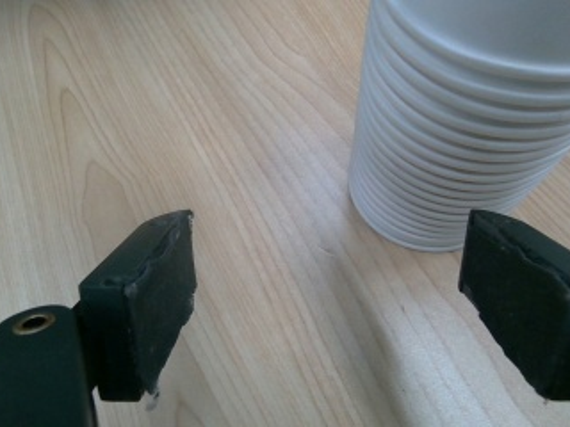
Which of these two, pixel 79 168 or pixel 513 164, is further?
pixel 79 168

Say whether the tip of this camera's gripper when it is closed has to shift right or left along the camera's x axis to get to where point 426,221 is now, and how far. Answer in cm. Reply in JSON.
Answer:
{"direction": "right", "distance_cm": 4.1}

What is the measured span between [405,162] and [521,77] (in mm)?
44

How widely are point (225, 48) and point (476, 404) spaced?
219 millimetres

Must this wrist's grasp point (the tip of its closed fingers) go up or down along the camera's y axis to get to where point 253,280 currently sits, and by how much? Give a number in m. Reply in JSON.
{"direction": "down", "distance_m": 0.022}

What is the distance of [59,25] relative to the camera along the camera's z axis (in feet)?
0.83

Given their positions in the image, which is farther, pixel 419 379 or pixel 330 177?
pixel 330 177

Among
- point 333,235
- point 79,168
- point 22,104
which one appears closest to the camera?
point 333,235

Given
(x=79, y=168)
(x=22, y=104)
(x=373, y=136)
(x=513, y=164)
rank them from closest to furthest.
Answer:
(x=513, y=164) → (x=373, y=136) → (x=79, y=168) → (x=22, y=104)

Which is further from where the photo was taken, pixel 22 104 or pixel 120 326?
pixel 22 104

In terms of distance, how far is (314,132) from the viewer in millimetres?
199

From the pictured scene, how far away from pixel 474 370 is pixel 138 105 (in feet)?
0.68

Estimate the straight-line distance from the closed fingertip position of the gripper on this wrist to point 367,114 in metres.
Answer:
0.04

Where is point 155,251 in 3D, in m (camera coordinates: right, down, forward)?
(-0.026, 0.008, 0.078)

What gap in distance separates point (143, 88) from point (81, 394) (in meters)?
0.20

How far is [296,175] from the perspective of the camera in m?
0.19

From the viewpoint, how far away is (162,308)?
78 millimetres

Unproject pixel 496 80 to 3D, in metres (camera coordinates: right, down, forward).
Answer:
(0.046, -0.029, 0.083)

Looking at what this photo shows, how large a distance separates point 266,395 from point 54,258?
0.375ft

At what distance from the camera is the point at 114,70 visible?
23.1 cm

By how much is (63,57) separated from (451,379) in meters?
0.27

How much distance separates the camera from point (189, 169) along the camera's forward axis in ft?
0.64

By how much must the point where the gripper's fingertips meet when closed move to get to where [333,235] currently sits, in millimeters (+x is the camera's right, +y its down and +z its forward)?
(10, 4, 61)

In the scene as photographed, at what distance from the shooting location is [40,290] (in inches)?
6.81

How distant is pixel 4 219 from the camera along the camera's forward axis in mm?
191

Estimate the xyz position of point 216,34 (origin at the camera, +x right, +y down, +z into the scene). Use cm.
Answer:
(-4.2, -11.0, 23.8)

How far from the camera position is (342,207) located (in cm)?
17.9
